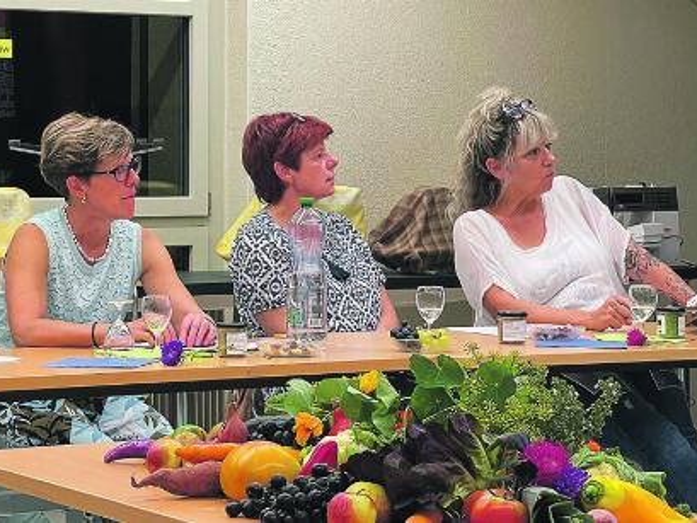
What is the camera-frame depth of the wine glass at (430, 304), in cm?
519.9
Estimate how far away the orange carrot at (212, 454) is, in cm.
287.9
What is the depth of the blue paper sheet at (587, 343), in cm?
519.1
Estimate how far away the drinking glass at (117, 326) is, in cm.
485.9
